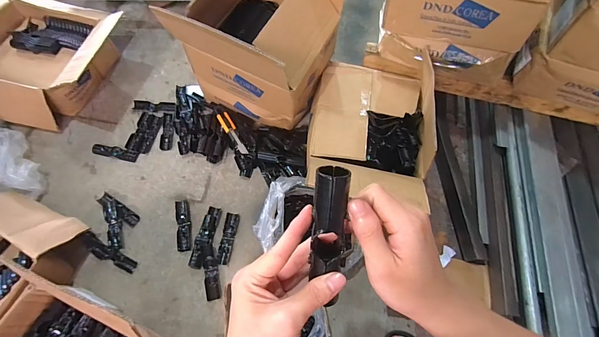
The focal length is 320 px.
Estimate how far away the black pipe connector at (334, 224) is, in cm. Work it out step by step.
Endpoints: (334, 166), (329, 273)
Real span: about 9.8 cm
Span in pixels = sqrt((334 - 329)^2 + (273 - 166)^2) = 107 px
Depth = focal length * real span / span in pixels = 320 * 9.8 / 107 = 29.3 cm
